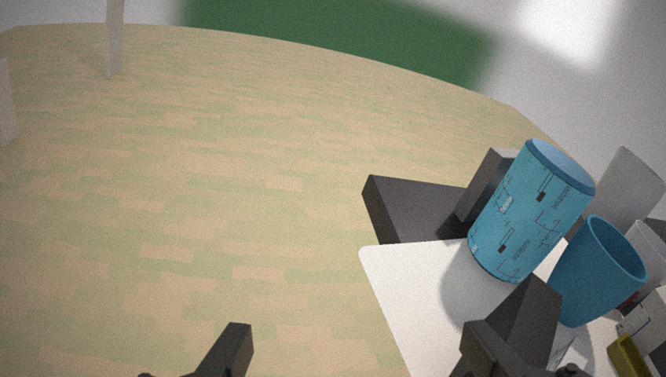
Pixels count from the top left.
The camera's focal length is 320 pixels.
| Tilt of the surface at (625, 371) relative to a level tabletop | 89 degrees |
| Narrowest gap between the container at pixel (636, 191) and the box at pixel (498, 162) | 23.3 cm |
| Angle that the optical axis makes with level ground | 35 degrees |
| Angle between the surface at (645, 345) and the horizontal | 90 degrees |
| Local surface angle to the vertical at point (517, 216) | 0 degrees |
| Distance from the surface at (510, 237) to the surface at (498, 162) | 7.1 cm |
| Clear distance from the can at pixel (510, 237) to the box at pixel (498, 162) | 1.1 cm |
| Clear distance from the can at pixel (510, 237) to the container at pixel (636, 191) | 23.2 cm |
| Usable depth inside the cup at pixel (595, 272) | 7.4 cm |
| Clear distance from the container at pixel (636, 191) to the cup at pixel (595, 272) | 19.4 cm |
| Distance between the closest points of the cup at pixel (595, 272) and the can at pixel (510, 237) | 1.0 cm |
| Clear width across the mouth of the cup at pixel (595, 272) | 7.4 cm |
